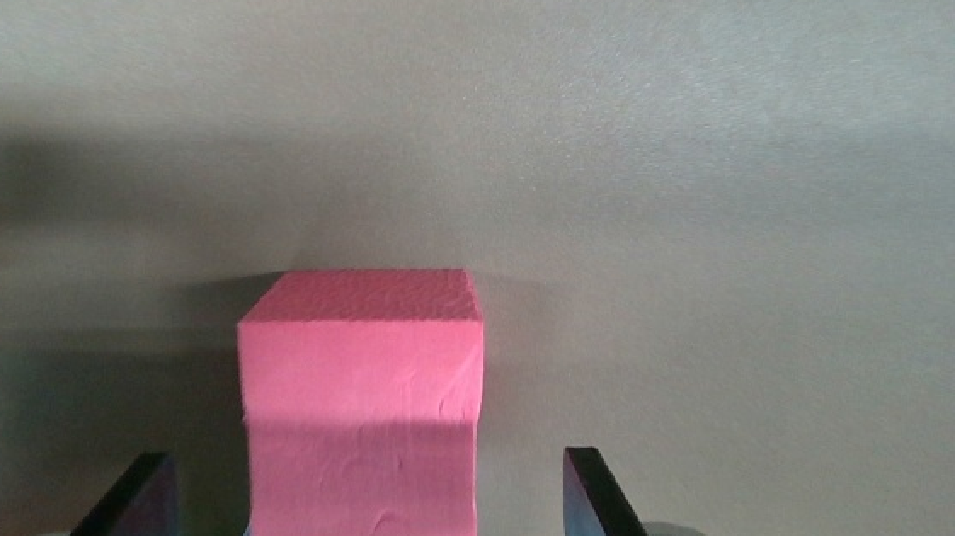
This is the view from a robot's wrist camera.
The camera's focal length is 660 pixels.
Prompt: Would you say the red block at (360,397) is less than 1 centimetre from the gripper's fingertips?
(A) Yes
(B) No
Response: (B) No

